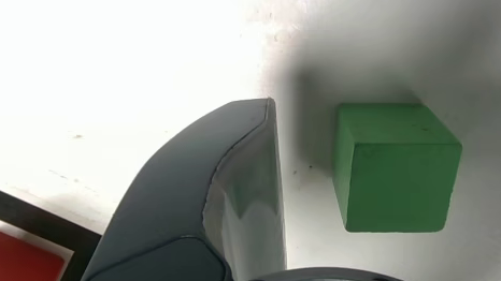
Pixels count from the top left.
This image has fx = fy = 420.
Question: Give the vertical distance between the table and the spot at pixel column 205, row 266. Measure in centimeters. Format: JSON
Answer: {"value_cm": 12.2}

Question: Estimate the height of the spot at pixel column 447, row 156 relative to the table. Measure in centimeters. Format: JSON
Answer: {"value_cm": 4.0}

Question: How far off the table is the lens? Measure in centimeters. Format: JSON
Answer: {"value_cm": 17.5}

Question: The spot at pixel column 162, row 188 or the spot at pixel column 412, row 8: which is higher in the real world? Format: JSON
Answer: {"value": "spot at pixel column 162, row 188"}

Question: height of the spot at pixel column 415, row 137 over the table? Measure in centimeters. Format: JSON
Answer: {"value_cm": 3.4}

